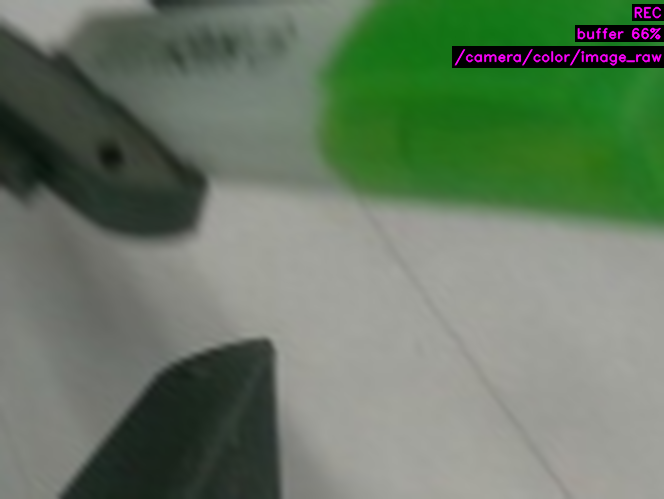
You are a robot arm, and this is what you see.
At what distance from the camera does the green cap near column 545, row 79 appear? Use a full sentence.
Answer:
In camera coordinates, the green cap near column 545, row 79 has a depth of 9.4 centimeters.
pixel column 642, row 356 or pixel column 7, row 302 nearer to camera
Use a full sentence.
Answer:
In this photo, of pixel column 642, row 356 and pixel column 7, row 302, the one closer to the camera is pixel column 642, row 356.
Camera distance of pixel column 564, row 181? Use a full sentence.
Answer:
From where the picture was taken, pixel column 564, row 181 is about 9.5 centimeters away.
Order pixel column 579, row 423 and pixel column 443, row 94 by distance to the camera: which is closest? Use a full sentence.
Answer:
Between pixel column 579, row 423 and pixel column 443, row 94, the one that comes first in depth is pixel column 443, row 94.
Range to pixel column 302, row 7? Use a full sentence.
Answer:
Pixel column 302, row 7 lies at roughly 12.5 centimeters from the camera.
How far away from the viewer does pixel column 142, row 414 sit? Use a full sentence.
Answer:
The distance from the camera to pixel column 142, row 414 is 8.6 centimeters.
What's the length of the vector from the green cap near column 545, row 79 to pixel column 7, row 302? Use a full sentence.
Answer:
The distance of the green cap near column 545, row 79 from pixel column 7, row 302 is about 18.6 centimeters.
